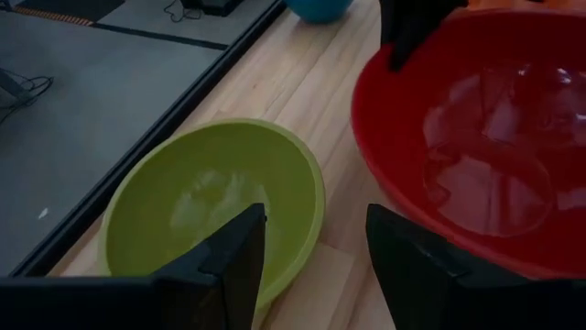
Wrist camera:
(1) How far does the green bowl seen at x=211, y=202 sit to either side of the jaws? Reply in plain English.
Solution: Probably 0.100 m left.
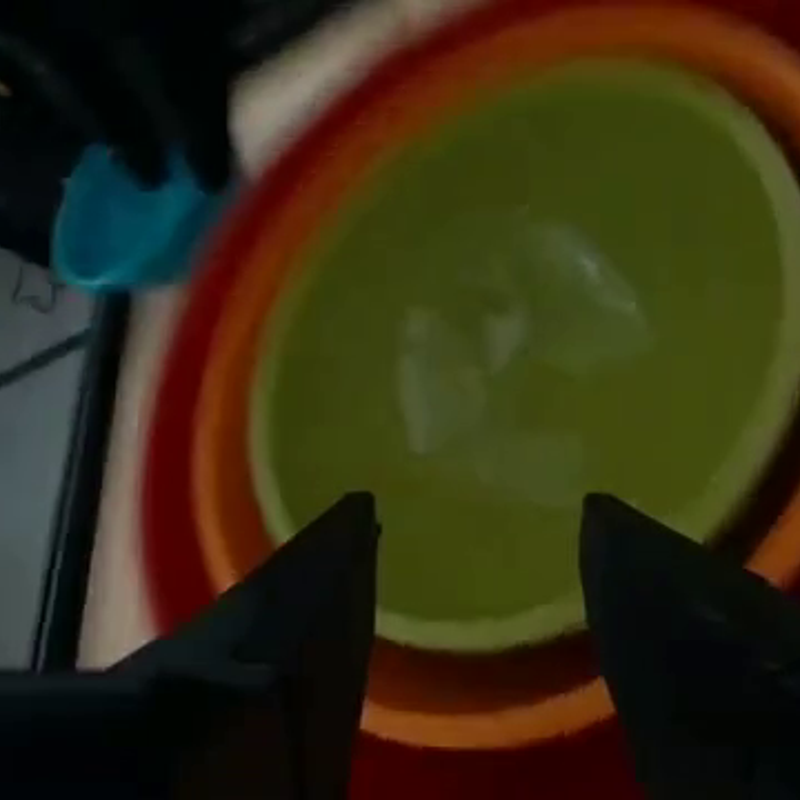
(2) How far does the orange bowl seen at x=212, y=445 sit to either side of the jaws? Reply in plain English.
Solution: Probably 0.088 m left.
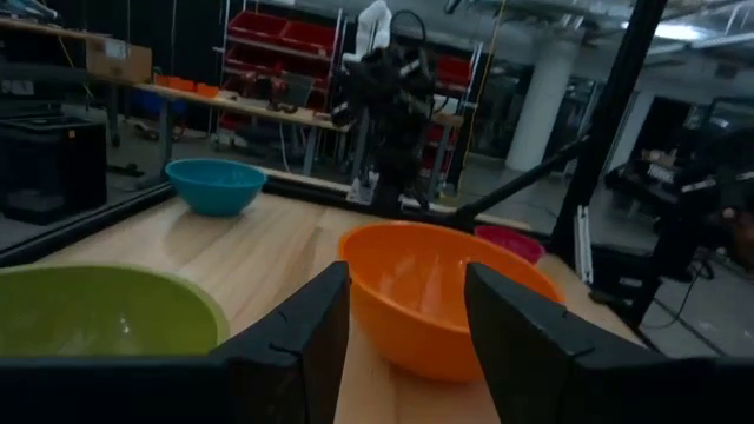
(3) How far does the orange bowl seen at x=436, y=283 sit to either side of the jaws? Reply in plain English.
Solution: Probably 0.056 m right.
